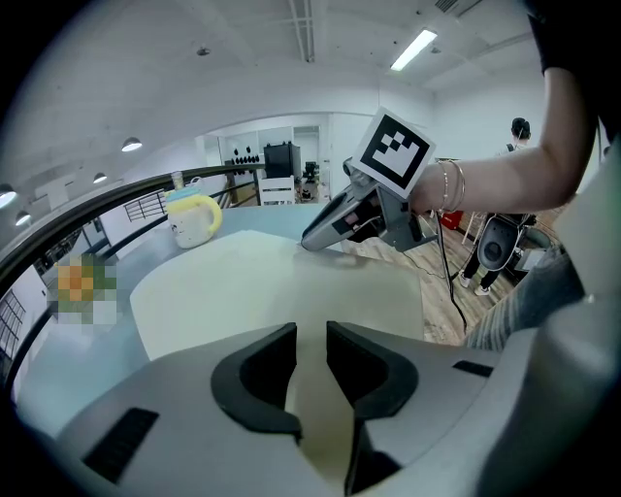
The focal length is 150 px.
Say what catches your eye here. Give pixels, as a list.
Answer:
- folder (261,282)

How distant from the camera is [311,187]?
4.25 m

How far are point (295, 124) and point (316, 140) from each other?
818mm

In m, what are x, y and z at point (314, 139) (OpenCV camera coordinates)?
(0.132, -3.520, 3.998)

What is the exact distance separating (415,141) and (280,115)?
382.8 centimetres

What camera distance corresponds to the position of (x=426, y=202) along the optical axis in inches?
5.66

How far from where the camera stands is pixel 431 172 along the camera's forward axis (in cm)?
12.8

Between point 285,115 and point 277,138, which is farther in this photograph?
point 277,138

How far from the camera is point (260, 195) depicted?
4.806ft

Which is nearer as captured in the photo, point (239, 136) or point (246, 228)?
point (246, 228)

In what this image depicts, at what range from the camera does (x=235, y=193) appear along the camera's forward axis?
3.56 meters

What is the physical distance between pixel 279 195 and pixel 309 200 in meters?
2.76

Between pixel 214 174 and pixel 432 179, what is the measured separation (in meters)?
1.43

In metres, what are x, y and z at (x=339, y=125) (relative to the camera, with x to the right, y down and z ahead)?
(0.634, -2.787, 2.667)

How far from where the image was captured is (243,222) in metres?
0.51

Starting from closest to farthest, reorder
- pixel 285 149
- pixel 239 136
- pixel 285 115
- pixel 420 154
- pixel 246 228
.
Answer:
pixel 420 154, pixel 246 228, pixel 285 149, pixel 285 115, pixel 239 136

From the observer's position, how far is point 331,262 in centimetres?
18.7

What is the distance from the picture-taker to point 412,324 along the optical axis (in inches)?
4.74
